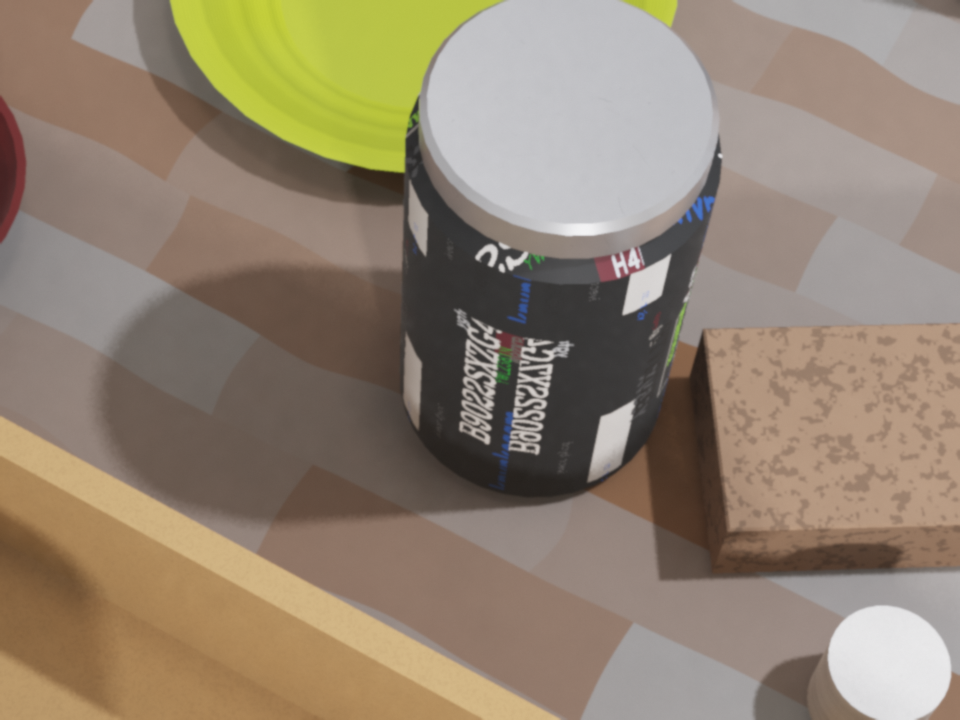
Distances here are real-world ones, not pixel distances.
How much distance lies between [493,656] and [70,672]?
126 mm

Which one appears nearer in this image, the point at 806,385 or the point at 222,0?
the point at 806,385

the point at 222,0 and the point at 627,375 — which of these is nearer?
the point at 627,375

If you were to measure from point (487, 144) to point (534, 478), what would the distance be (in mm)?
139

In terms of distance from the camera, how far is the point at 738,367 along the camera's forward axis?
24.92 inches

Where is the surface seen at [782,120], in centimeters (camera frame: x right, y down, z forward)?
(10.7, -8.4, 72.1)

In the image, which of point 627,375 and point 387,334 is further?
point 387,334

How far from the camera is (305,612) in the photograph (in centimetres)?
54.2

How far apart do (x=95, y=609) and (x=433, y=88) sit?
19.8cm

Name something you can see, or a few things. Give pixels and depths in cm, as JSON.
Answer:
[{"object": "jar", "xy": [551, 238], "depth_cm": 51.5}]

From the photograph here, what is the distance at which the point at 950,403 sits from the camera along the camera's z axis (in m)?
0.630

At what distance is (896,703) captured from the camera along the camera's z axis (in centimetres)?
58.1

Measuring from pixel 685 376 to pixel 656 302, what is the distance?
120mm

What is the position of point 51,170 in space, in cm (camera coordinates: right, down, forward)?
(-14.6, -6.4, 69.6)

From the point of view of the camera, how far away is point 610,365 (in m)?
0.571

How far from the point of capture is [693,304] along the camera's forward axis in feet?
2.237

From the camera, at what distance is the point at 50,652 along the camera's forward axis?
60.9 centimetres

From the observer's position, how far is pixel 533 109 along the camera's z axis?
528 mm
